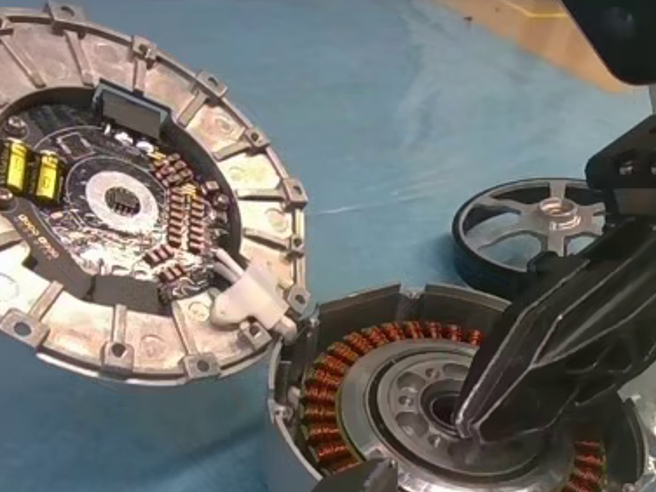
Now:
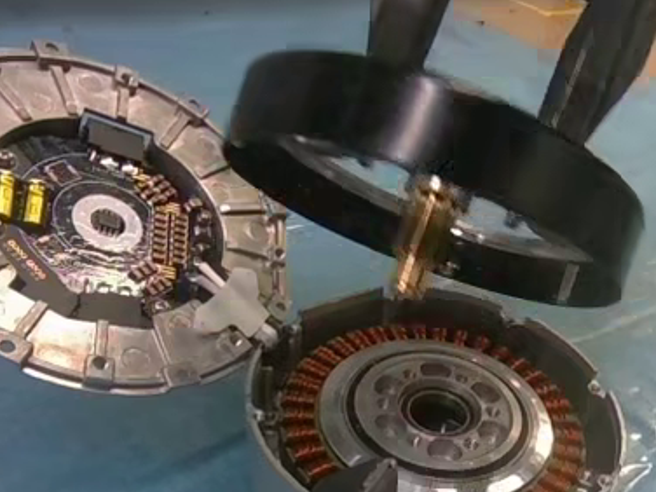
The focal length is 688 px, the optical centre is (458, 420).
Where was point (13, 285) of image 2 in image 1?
[25, 263]
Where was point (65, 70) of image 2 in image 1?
[80, 36]
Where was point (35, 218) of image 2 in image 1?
[48, 193]
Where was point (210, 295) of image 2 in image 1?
[228, 284]
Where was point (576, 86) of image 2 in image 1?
moved
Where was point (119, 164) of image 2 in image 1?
[134, 140]
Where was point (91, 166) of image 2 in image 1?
[105, 141]
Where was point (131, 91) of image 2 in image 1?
[148, 64]
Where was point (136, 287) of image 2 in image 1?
[152, 271]
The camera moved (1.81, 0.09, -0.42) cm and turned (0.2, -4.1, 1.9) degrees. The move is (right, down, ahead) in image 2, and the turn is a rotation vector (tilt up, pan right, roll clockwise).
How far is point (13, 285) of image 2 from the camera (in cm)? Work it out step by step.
Same point in image 1: (25, 263)
Lens distortion: too large to triangulate
Depth by eye ≈ 14.4 cm
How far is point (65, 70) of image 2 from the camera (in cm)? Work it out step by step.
Same point in image 1: (80, 36)
Lens distortion: too large to triangulate
Depth by eye ≈ 16.5 cm
